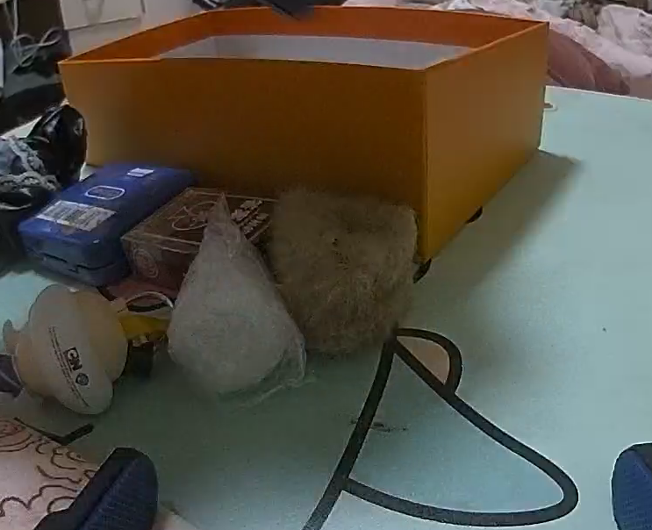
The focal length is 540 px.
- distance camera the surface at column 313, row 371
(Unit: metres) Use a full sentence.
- Measured from the camera, the surface at column 313, row 371 is 0.150 metres away.
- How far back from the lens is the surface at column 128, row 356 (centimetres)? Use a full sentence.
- The surface at column 128, row 356 sits 14.9 centimetres from the camera.
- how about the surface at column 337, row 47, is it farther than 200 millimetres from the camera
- Yep.
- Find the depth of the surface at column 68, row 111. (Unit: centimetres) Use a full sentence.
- Measured from the camera, the surface at column 68, row 111 is 24.1 centimetres away.
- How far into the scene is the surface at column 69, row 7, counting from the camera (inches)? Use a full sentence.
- The surface at column 69, row 7 has a depth from the camera of 54.1 inches.
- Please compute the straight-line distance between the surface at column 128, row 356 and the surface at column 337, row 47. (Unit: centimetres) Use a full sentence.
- Going straight from the surface at column 128, row 356 to the surface at column 337, row 47 covers 23.2 centimetres.
